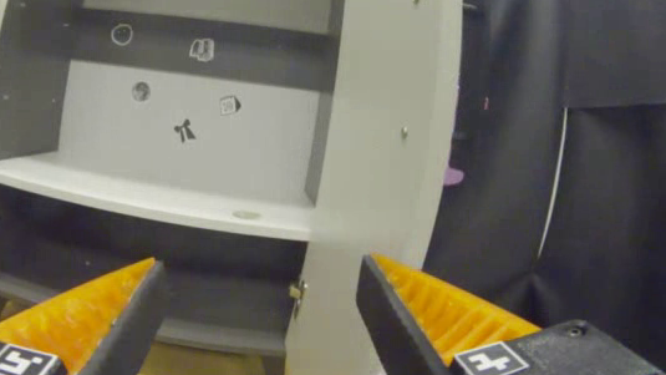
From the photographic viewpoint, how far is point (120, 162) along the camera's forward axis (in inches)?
26.74

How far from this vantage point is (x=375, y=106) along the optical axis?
29.4 centimetres

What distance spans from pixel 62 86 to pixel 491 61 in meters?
1.029

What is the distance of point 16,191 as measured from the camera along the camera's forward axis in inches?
19.62

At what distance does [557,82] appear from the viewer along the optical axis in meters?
0.989

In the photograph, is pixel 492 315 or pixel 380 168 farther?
pixel 380 168

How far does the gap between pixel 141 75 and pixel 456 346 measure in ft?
2.379

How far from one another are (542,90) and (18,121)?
48.19 inches

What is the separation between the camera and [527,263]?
1.085 m

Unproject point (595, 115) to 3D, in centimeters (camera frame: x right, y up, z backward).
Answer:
(71.5, 16.5, -88.7)

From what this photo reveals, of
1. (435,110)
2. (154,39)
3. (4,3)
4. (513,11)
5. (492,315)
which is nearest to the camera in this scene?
(492,315)

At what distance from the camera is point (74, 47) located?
0.601 meters

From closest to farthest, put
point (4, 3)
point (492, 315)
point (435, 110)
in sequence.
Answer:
point (492, 315) → point (435, 110) → point (4, 3)

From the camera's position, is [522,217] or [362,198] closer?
[362,198]

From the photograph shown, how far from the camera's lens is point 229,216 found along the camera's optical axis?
470 mm

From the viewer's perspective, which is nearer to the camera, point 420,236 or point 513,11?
point 420,236

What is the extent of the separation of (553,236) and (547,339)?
1.108 metres

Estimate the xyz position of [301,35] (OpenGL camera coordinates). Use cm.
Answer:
(-5.1, 31.4, -67.9)

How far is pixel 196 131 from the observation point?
0.691 m

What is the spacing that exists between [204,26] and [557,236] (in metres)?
1.081

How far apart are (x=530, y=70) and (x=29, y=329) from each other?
3.870 feet

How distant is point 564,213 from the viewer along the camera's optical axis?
0.990m

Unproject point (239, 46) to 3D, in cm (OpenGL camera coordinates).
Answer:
(-16.6, 28.8, -66.5)
